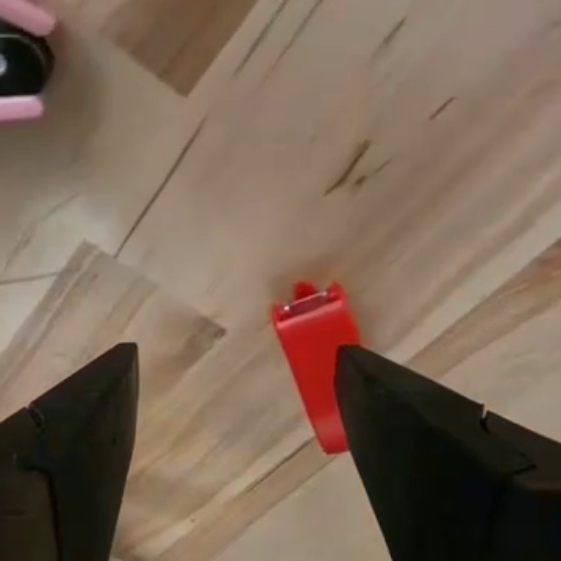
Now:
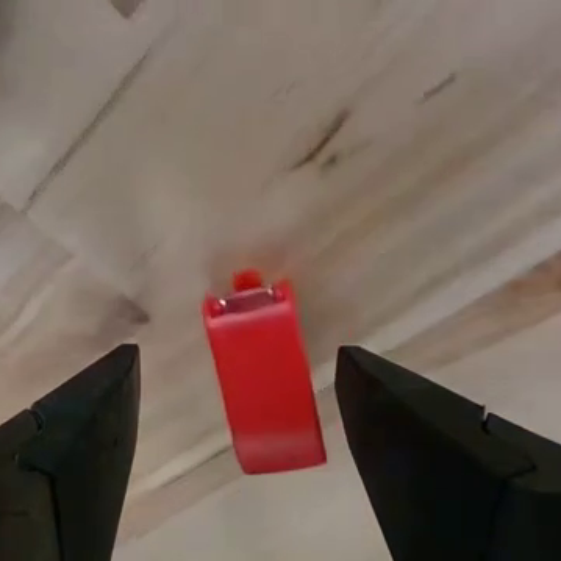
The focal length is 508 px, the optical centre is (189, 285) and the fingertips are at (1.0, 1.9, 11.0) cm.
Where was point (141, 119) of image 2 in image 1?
[202, 172]
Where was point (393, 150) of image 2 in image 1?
[410, 165]
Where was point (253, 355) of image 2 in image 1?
[318, 348]
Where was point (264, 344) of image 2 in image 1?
[326, 338]
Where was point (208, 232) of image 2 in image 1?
[268, 252]
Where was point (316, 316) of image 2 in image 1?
[368, 309]
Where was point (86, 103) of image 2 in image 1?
[159, 166]
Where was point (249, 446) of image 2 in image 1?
[326, 427]
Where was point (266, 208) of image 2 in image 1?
[311, 227]
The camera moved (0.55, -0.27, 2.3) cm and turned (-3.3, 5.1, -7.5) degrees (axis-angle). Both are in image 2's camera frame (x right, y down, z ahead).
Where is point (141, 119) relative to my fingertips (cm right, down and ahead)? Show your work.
Same point in image 1: (202, 172)
Lens distortion: small
With the camera's turn undone = (202, 172) rotated by (3.3, -5.1, 7.5) degrees = (174, 141)
Parallax in x = 174 - 141 = 33 px
Pixels from centre = 174 - 189 = -15 px
Depth = (focal length * move right - pixels from centre * move ahead) / parallax = (508 * 0.55 - (-15) * 2.3) / 33 = (279.4 - (-34.5)) / 33 = 313.9 / 33 = 9.5 cm
Right of the camera = (x - centre x) * depth / focal length = (141 - 189) * 9.5 / 508 = -0.9 cm
Down from the camera = (y - centre y) * depth / focal length = (119 - 285) * 9.5 / 508 = -3.1 cm
From the fingertips = (right, down, depth) - fingertips = (-0.9, -3.1, 9.5) - (1.0, 1.9, 11.0) = (-1.9, -5.0, -1.5) cm
Between the fingers? no
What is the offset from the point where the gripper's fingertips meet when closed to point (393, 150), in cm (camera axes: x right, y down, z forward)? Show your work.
Same point in image 1: (410, 165)
Lens distortion: small
With the camera's turn undone = (410, 165) rotated by (3.3, -5.1, 7.5) degrees = (376, 165)
Parallax in x = 376 - 393 = -17 px
Pixels from centre = 376 - 189 = 187 px
Depth = (focal length * move right - pixels from centre * move ahead) / parallax = (508 * 0.55 - 187 * 2.3) / (-17) = (279.4 - 430.1) / (-17) = -150.7 / (-17) = 8.9 cm
Right of the camera = (x - centre x) * depth / focal length = (393 - 189) * 8.9 / 508 = 3.6 cm
Down from the camera = (y - centre y) * depth / focal length = (150 - 285) * 8.9 / 508 = -2.4 cm
From the fingertips = (right, down, depth) - fingertips = (3.6, -2.4, 8.9) - (1.0, 1.9, 11.0) = (2.6, -4.3, -2.1) cm
Between the fingers? no
